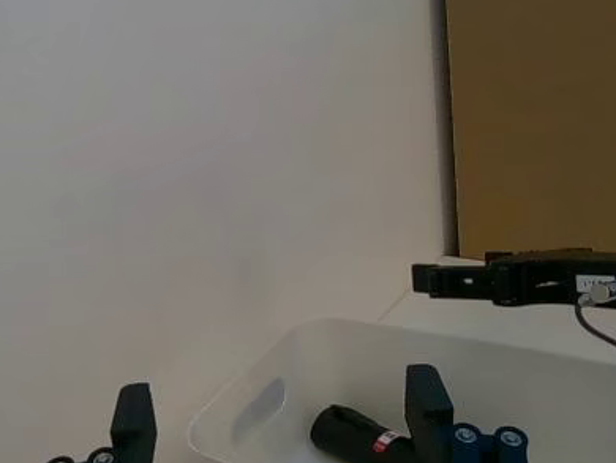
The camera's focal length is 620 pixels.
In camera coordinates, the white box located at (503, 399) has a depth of 524 millimeters.
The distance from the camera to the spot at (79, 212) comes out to 415 millimeters.
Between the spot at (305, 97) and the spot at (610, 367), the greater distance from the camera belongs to the spot at (305, 97).
